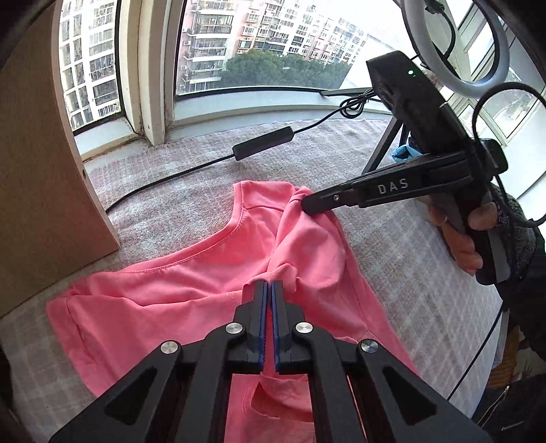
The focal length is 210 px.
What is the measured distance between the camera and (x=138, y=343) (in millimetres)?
116

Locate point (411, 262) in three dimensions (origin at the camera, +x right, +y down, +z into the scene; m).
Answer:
(0.199, 0.045, 0.245)

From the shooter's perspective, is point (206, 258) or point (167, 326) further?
point (206, 258)

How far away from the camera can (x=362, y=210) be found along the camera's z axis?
10.21 inches

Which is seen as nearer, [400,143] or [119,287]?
[119,287]

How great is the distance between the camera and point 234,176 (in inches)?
9.00

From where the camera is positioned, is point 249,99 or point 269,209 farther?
point 249,99

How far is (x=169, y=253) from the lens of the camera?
0.17m

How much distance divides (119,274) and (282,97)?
0.36 m

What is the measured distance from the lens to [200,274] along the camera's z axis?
0.533 ft

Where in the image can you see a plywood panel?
(37, 190)

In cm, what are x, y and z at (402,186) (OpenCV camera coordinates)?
(7.2, -2.3, 9.6)

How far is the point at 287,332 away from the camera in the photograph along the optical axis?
7.6cm

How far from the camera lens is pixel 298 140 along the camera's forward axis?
29.2cm

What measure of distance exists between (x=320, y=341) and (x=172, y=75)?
0.27m

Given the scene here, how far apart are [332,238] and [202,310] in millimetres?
124

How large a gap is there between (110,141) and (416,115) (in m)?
0.31

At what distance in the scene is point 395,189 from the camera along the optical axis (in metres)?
0.10
